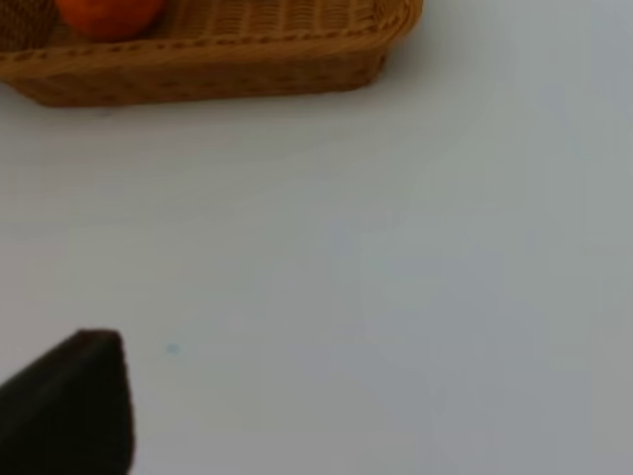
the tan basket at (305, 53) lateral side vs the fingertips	Left
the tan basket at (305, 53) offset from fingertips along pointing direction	14 inches
